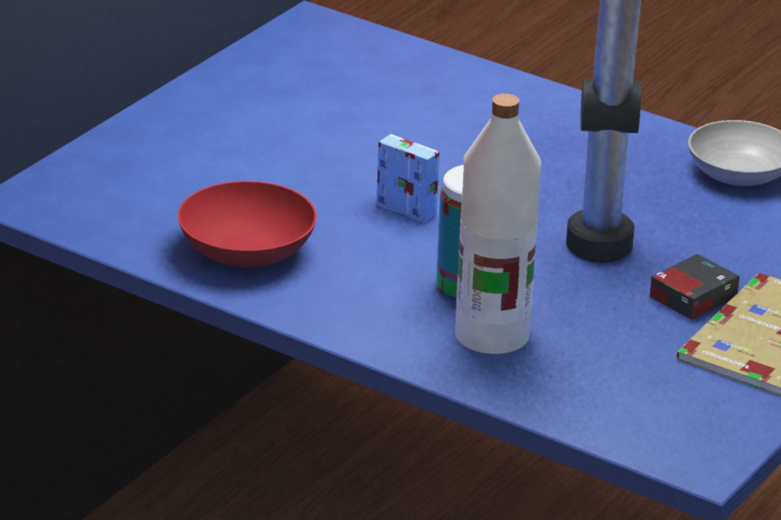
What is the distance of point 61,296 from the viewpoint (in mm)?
3846

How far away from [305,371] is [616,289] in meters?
1.024

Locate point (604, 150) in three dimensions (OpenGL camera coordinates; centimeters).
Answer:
(25.9, 13.2, -346.7)

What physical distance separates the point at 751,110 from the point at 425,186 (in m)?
1.741

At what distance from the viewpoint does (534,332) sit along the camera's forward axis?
3.388 metres

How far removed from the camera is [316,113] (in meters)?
3.841

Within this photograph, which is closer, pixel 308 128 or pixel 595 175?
pixel 595 175

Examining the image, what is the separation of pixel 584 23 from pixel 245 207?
201.3 centimetres

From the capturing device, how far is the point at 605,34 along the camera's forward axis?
3367mm

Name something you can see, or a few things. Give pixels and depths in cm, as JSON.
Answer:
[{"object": "bowl", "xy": [737, 152], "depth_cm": 376.8}, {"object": "bottle", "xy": [498, 234], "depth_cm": 326.3}]

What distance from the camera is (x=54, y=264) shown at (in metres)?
3.809

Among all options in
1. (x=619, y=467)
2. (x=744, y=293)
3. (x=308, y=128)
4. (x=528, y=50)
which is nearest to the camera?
(x=619, y=467)

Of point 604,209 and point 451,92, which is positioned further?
point 451,92

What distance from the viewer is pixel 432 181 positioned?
11.741 ft

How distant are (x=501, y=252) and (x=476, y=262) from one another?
0.034 m

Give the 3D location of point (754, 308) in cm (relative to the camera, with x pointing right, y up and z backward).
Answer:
(43.4, -5.8, -342.9)

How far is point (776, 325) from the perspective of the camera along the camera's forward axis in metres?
3.397

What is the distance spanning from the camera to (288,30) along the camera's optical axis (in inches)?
159.45
